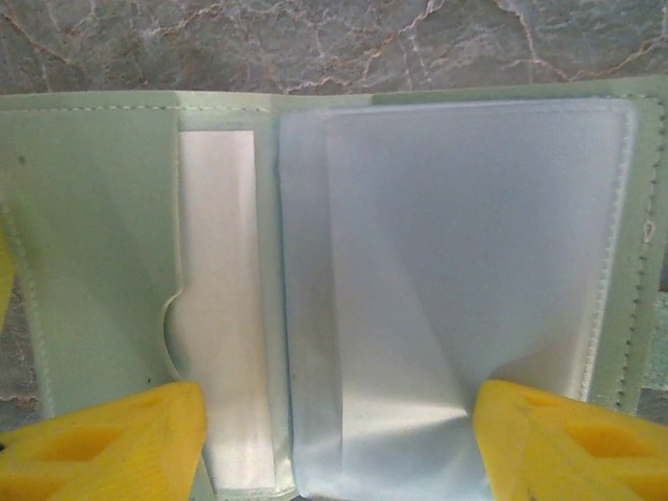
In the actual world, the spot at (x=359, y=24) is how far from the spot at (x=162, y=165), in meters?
approx. 0.055 m
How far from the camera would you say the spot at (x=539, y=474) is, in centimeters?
approx. 6.7 cm
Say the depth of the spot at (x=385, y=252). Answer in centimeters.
approx. 9.0 cm
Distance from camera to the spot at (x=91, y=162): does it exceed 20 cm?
no
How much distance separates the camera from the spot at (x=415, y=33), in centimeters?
approx. 8.8 cm
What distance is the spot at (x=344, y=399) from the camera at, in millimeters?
approx. 99 mm
